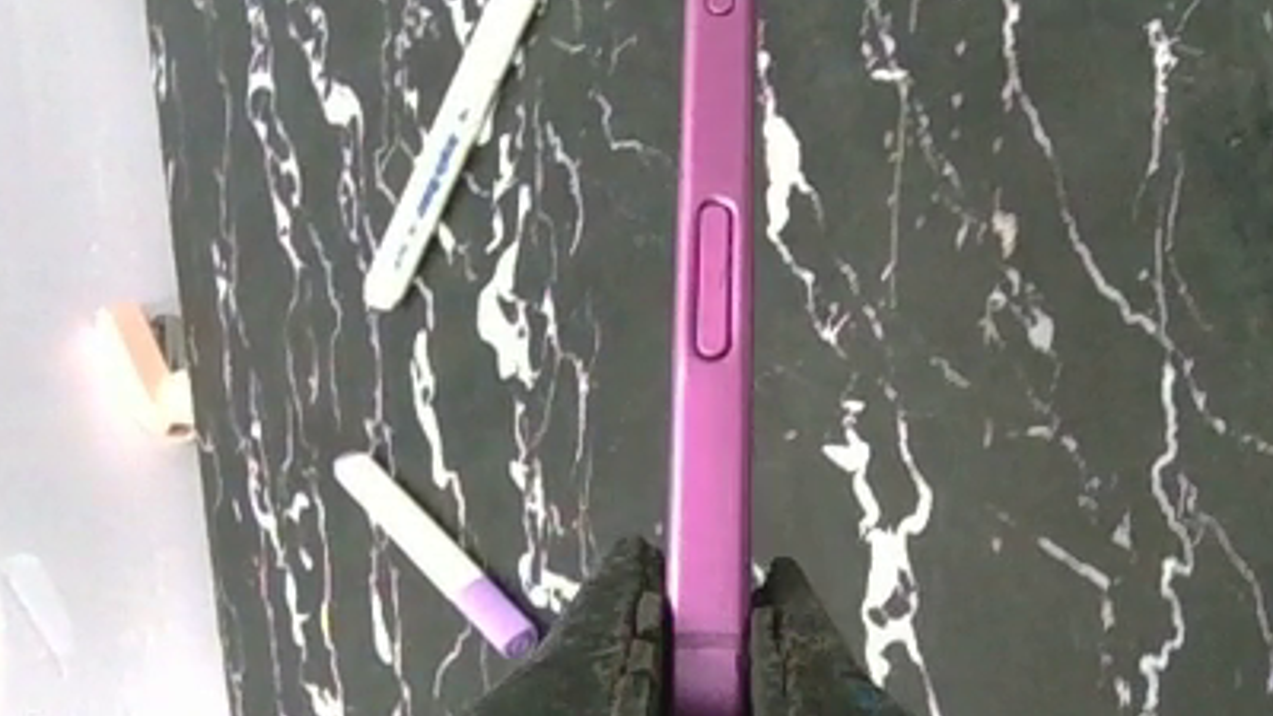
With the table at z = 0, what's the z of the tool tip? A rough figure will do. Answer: The drop is 124 mm.
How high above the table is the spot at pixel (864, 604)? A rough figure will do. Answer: It's 0 mm up.
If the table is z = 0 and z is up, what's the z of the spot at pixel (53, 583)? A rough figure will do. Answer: Its height is 55 mm.
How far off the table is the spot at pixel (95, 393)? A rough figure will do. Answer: It's 30 mm up.
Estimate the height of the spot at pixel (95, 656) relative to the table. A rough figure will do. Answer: It's 42 mm up.
